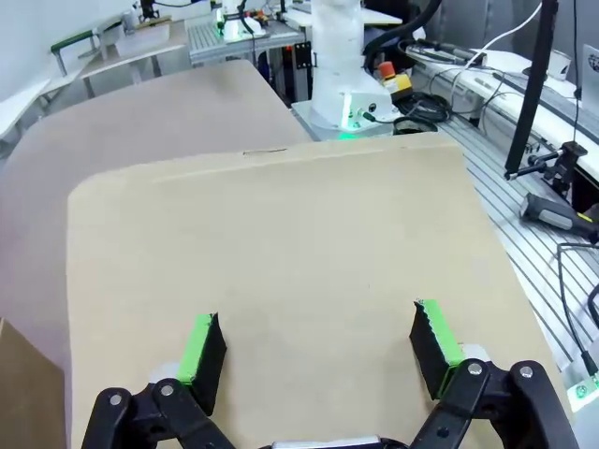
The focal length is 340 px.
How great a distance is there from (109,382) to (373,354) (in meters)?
0.118

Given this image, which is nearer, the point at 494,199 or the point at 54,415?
the point at 54,415

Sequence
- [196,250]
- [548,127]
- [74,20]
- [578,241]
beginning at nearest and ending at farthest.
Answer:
[196,250], [578,241], [548,127], [74,20]

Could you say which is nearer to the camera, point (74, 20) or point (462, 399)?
point (462, 399)

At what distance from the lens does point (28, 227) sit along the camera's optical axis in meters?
0.354

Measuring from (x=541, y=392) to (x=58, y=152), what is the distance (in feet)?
2.229

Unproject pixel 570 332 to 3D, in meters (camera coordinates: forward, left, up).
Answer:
(0.369, -0.399, -0.152)

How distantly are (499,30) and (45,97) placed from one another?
306.7cm

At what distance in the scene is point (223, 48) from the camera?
4.775 feet

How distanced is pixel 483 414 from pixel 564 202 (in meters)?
0.687

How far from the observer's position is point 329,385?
0.416 feet

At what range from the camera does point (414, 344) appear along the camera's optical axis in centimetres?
13.0

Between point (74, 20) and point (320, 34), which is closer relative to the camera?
point (320, 34)

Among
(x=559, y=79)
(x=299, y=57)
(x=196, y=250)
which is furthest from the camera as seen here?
(x=299, y=57)

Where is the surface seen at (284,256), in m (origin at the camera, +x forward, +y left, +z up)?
(0.161, 0.007, -0.013)

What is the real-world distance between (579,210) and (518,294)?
1.959ft

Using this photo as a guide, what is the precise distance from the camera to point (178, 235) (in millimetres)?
167

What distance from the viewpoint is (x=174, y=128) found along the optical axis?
0.510 m

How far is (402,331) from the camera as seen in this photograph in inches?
5.48

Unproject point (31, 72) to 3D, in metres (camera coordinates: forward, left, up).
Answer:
(2.173, 2.474, 1.450)

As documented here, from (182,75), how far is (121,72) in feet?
5.069

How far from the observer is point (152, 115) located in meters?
0.555

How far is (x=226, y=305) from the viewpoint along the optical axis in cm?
14.7
